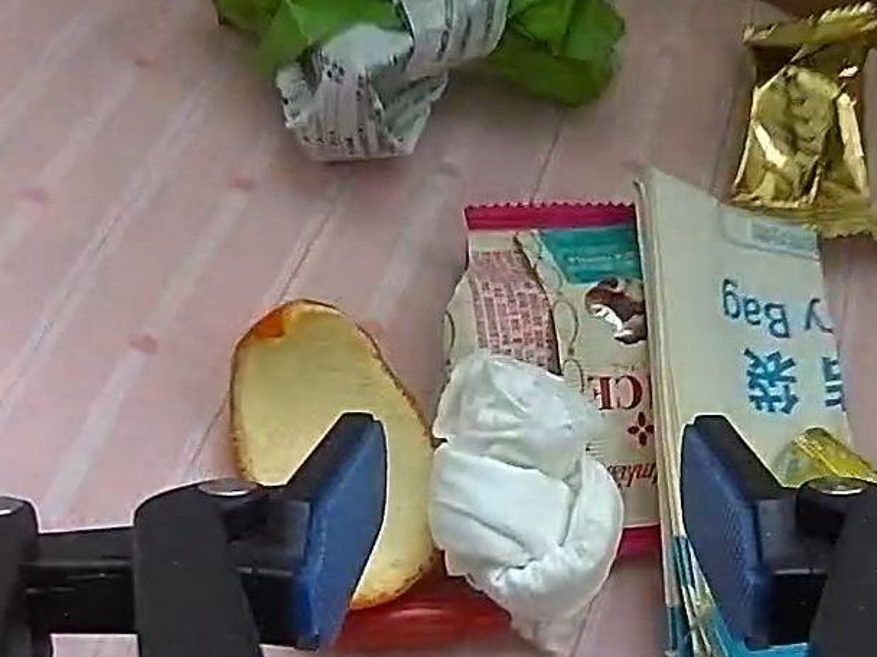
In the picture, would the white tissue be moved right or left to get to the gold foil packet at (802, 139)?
right

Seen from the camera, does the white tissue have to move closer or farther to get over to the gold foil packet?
farther

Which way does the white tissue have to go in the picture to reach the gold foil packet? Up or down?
up

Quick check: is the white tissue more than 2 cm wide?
yes

